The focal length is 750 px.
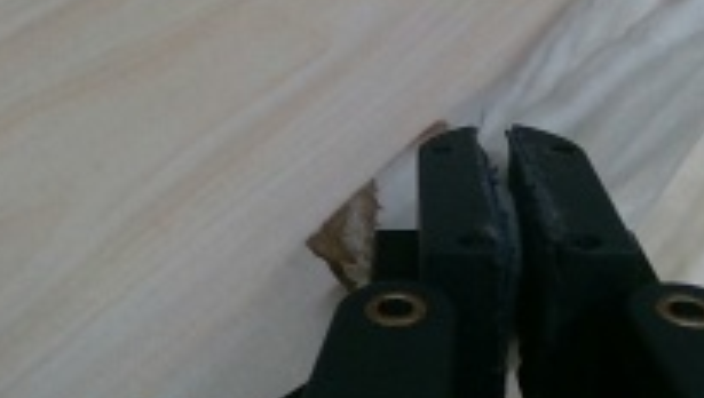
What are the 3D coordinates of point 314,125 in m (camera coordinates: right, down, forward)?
(-0.009, -0.018, 0.179)

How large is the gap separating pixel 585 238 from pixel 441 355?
23 millimetres

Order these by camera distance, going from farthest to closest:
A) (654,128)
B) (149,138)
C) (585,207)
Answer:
(149,138) → (654,128) → (585,207)

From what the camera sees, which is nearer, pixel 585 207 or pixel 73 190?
pixel 585 207

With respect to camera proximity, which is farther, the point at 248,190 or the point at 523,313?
the point at 248,190

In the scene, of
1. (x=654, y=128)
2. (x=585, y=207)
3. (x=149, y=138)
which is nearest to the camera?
(x=585, y=207)

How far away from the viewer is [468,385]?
0.080 metres

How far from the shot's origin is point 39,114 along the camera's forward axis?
186 millimetres

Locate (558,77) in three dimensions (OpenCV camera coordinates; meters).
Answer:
(0.048, -0.028, 0.168)

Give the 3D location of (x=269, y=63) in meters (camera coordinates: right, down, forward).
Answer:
(-0.020, -0.034, 0.188)

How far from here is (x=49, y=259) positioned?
0.169m

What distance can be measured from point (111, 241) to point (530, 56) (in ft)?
0.345

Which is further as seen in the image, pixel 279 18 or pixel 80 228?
pixel 279 18

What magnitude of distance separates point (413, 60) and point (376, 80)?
1.1 cm

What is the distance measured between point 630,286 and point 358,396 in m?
0.032

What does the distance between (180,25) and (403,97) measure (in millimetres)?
63

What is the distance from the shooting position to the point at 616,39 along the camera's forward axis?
16.9 cm

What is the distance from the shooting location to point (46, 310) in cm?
16.4

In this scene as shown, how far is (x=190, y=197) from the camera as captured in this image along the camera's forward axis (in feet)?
0.567

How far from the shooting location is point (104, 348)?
0.159 metres

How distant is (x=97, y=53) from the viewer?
0.194m

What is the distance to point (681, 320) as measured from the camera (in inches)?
2.72

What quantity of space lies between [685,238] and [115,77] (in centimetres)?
14.0
